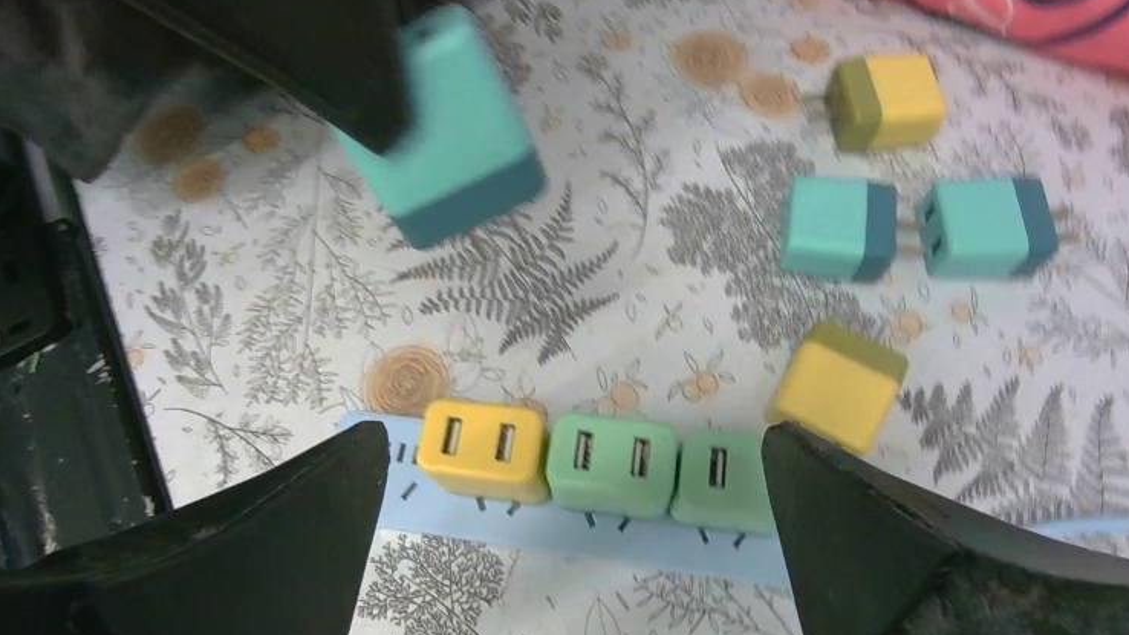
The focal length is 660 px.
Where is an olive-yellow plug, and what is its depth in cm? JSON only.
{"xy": [884, 101], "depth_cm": 30.8}
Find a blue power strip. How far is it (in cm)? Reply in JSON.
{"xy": [612, 536], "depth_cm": 26.0}
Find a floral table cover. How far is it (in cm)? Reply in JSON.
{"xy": [597, 311], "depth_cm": 30.9}
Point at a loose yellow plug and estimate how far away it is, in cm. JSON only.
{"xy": [839, 387], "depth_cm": 25.9}
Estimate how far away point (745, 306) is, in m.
0.304
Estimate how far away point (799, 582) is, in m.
0.127
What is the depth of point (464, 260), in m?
0.323
